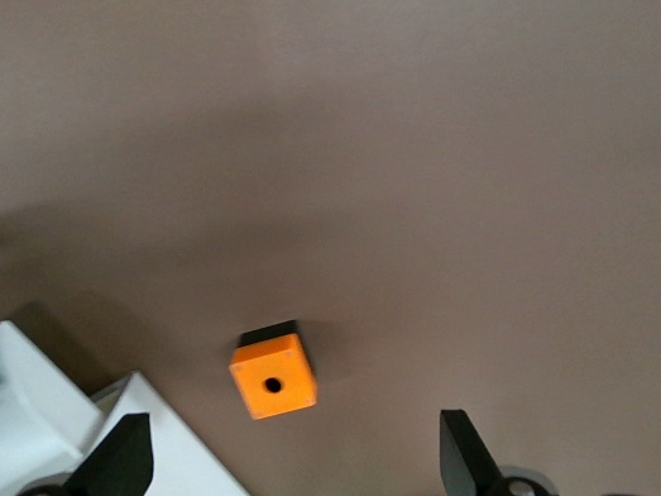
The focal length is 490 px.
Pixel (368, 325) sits 23.0 inches from the camera.
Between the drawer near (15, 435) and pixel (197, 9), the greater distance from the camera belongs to the drawer near (15, 435).
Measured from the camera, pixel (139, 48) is 18.4 inches away.
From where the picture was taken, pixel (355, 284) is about 22.2 inches away.
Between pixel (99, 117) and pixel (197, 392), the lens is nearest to pixel (99, 117).
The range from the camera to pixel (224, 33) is 18.2 inches.
